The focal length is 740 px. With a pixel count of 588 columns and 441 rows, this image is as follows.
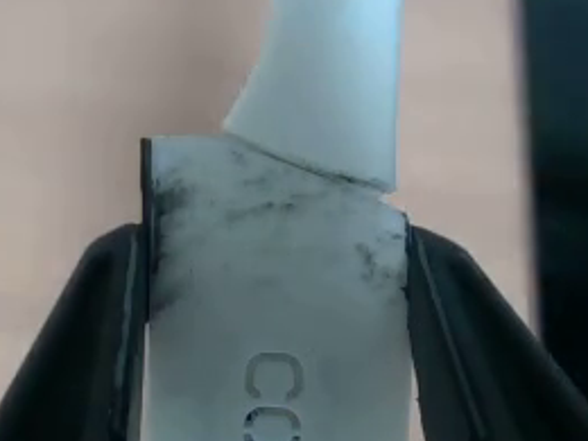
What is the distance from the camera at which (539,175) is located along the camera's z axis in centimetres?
45.9

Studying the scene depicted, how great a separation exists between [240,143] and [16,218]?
1.095 feet

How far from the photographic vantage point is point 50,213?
1.392 feet

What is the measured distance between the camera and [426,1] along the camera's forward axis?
52.3 centimetres

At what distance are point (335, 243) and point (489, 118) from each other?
0.374 metres

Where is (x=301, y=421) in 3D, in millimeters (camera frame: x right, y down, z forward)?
(1, 34, 124)

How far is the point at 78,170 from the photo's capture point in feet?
1.443

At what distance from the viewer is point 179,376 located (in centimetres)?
12.1

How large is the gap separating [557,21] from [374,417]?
1.476 ft

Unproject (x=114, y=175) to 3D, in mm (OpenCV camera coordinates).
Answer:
(-109, -27, 441)

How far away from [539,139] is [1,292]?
1.092 ft

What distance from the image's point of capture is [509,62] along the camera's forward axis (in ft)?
1.638

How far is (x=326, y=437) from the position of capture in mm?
124

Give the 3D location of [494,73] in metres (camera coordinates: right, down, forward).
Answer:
(0.126, -0.093, 0.494)

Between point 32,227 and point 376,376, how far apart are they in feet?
1.112

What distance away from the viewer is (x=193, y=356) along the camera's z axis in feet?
0.398

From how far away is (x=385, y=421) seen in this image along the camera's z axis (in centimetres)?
12.5

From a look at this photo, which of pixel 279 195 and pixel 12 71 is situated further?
pixel 12 71

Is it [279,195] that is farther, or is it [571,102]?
[571,102]

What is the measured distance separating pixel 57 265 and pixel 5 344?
5.3 centimetres

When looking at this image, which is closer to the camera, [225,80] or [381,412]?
[381,412]
